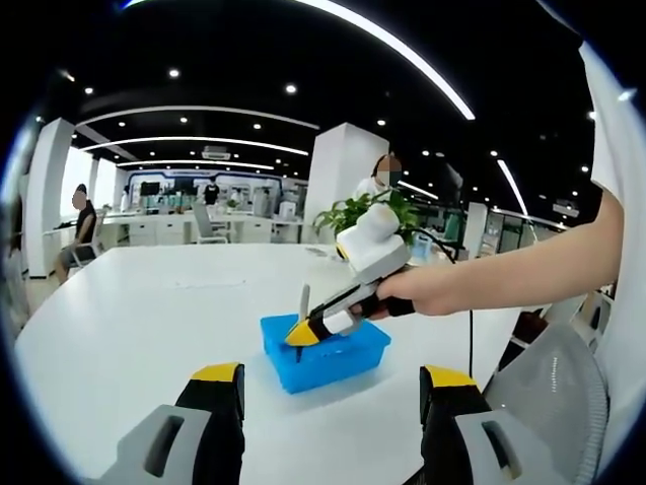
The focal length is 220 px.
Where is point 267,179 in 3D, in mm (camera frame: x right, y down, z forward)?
(-1399, -1604, 5090)

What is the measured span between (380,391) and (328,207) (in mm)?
3148

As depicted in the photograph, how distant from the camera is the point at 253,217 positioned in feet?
9.056

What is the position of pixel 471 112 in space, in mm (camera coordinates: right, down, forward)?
(1430, -1359, 1456)

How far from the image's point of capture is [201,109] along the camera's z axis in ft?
9.136

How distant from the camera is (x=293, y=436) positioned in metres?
0.153

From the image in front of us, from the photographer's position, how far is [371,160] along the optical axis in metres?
3.320

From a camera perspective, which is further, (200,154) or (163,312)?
(200,154)

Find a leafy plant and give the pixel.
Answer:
(353, 212)

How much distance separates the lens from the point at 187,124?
10.805 ft

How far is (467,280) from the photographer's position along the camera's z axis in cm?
18.0

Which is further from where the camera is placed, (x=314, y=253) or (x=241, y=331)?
(x=314, y=253)

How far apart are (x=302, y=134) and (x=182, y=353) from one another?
4.616 m

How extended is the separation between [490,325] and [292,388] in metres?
0.559

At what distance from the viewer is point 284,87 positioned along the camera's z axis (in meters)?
2.427

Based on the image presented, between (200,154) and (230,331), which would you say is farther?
(200,154)

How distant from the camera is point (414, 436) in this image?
15.0 centimetres

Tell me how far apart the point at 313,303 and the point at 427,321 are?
0.947 feet
